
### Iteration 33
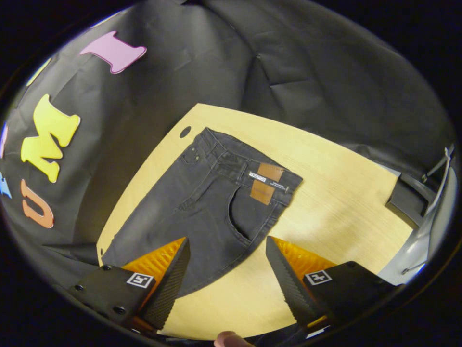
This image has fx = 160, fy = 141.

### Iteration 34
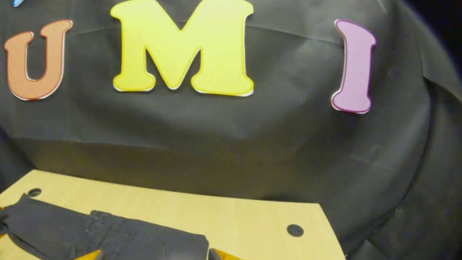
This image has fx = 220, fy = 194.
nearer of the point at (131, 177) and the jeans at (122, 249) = the jeans at (122, 249)
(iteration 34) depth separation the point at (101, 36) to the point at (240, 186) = 0.166 m
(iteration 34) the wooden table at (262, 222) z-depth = 0.582 m
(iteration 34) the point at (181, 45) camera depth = 0.515 m
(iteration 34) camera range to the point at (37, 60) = 0.478 m
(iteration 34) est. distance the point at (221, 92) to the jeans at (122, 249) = 0.489 m
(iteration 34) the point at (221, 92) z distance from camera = 0.548 m
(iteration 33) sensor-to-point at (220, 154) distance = 0.288 m
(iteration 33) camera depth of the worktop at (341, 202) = 0.152 m
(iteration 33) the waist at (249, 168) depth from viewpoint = 0.231 m
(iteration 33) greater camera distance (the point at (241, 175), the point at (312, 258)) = the point at (241, 175)
